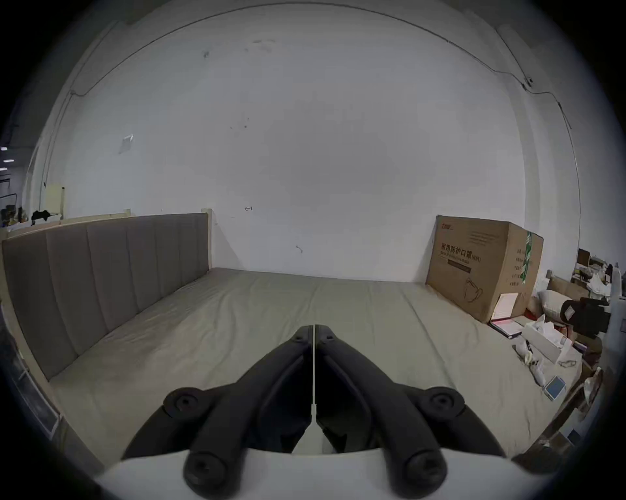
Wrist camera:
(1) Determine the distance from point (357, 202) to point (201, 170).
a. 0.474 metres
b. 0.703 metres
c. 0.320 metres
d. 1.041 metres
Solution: d
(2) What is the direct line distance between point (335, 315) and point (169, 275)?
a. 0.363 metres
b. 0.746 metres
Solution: b
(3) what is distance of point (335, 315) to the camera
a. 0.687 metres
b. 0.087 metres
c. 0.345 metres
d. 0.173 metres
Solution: a
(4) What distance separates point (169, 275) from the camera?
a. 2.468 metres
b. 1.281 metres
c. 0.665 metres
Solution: c
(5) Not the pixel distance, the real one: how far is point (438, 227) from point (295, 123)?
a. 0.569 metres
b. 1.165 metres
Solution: b
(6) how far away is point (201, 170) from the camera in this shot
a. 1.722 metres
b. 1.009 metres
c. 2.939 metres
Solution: b
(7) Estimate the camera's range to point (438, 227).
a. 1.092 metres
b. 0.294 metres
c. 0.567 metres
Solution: a
